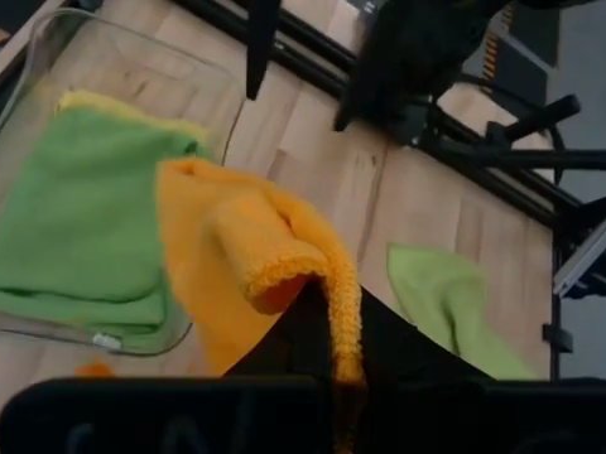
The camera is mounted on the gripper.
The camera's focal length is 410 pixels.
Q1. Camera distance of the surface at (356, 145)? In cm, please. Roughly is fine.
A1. ~55 cm.

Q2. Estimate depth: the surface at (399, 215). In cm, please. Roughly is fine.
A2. ~54 cm.

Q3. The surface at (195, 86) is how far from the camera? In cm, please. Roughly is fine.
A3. ~47 cm.

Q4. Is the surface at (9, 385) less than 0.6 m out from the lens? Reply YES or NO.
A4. YES.

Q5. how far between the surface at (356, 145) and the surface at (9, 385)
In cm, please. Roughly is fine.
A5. ~45 cm.

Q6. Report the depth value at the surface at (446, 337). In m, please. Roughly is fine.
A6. ~0.49 m.

